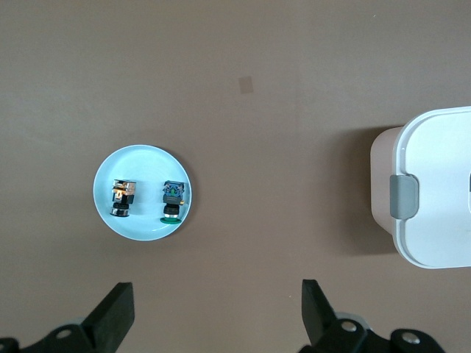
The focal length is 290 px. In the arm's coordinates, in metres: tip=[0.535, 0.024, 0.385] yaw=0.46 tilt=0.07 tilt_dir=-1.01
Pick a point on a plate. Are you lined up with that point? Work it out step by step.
Plate: at (144, 158)
Going straight down, the gripper lands at: (231, 181)
Offset right in the image ≈ -0.162 m
Offset up in the image ≈ 0.047 m
Image right, in the arm's axes = (cos(yaw), sin(yaw)) = (cos(0.46), sin(0.46)) = (0.896, 0.444)
Image up, in the arm's axes = (-sin(yaw), cos(yaw)) = (-0.444, 0.896)
Move = offset right * image right + offset up * image up = -0.162 * (0.896, 0.444) + 0.047 * (-0.444, 0.896) = (-0.166, -0.030) m
Goal = tip + move = (0.535, 0.024) + (-0.166, -0.030) = (0.369, -0.006) m
Length of the move = sqrt((-0.166)^2 + (-0.030)^2) = 0.169 m
Lined up (within 0.02 m)? 0.169 >= 0.02, so no
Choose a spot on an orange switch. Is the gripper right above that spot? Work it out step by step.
Orange switch: at (123, 197)
Going straight down, the gripper lands at: (231, 181)
Offset right in the image ≈ -0.197 m
Offset up in the image ≈ -0.021 m
Image right, in the arm's axes = (cos(yaw), sin(yaw)) = (cos(0.46), sin(0.46)) = (0.896, 0.444)
Image up, in the arm's axes = (-sin(yaw), cos(yaw)) = (-0.444, 0.896)
Move = offset right * image right + offset up * image up = -0.197 * (0.896, 0.444) + (-0.021) * (-0.444, 0.896) = (-0.167, -0.106) m
Goal = tip + move = (0.535, 0.024) + (-0.167, -0.106) = (0.368, -0.082) m
Length of the move = sqrt((-0.167)^2 + (-0.106)^2) = 0.198 m
Lined up (within 0.02 m)? 0.198 >= 0.02, so no
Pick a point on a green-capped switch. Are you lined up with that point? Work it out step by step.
Green-capped switch: at (174, 201)
Going straight down, the gripper lands at: (231, 181)
Offset right in the image ≈ -0.105 m
Offset up in the image ≈ -0.033 m
Image right, in the arm's axes = (cos(yaw), sin(yaw)) = (cos(0.46), sin(0.46)) = (0.896, 0.444)
Image up, in the arm's axes = (-sin(yaw), cos(yaw)) = (-0.444, 0.896)
Move = offset right * image right + offset up * image up = -0.105 * (0.896, 0.444) + (-0.033) * (-0.444, 0.896) = (-0.079, -0.076) m
Goal = tip + move = (0.535, 0.024) + (-0.079, -0.076) = (0.456, -0.052) m
Length of the move = sqrt((-0.079)^2 + (-0.076)^2) = 0.110 m
Lined up (within 0.02 m)? 0.110 >= 0.02, so no
